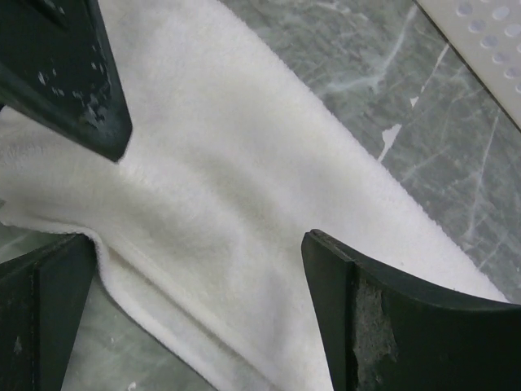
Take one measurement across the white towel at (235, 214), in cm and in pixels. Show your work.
Real span: about 15.4 cm
Edges: (132, 317), (334, 118)
Apparent span = sqrt((334 - 132)^2 + (317 - 118)^2) = 284 px
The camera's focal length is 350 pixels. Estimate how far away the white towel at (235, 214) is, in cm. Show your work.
Depth = focal length * real span / apparent span = 350 * 15.4 / 284 = 19.0 cm
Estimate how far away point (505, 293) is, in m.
0.254
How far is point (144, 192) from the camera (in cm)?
15.9
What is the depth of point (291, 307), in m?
0.183
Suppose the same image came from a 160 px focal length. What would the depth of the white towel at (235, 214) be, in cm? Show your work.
Depth = focal length * real span / apparent span = 160 * 15.4 / 284 = 8.7 cm
